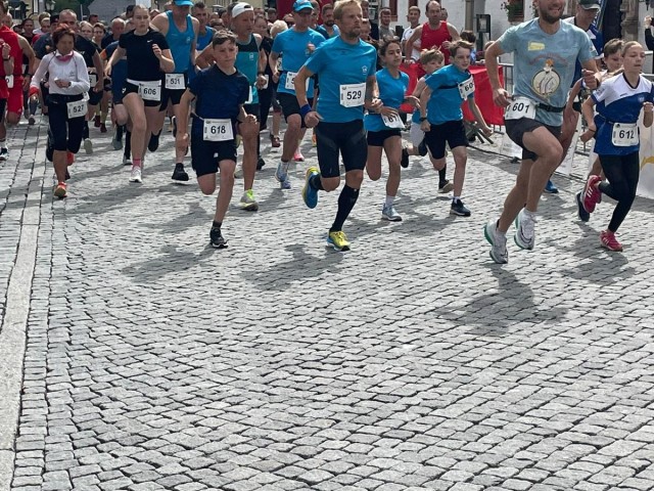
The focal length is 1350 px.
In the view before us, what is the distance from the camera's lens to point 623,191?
33.7 ft

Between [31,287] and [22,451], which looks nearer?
[22,451]

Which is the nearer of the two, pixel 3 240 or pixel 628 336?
pixel 628 336

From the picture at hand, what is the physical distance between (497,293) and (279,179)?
18.9 feet

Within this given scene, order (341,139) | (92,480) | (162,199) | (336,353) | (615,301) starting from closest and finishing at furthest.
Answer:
(92,480) < (336,353) < (615,301) < (341,139) < (162,199)

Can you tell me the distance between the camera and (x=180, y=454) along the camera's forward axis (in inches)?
211

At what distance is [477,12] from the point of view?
5269cm

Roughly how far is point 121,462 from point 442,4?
5014cm

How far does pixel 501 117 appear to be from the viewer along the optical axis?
19.3 meters

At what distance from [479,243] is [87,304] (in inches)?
136

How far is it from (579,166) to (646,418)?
10435 millimetres

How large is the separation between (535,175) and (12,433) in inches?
180

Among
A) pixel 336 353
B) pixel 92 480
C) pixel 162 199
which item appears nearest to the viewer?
pixel 92 480

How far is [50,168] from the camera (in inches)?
625

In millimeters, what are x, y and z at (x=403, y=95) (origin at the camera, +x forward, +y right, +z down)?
(12227, 691, -1358)

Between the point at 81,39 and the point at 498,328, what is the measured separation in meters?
11.6

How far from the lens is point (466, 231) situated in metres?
11.1

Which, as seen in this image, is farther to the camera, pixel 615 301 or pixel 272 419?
pixel 615 301

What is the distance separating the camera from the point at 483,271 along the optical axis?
30.3 feet

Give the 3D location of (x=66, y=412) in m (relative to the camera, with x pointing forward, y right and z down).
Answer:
(5.98, -1.15, 0.74)

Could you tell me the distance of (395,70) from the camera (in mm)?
12180

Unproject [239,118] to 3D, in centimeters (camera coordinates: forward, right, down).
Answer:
(1105, -72, -104)

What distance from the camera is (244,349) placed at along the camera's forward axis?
7.11m
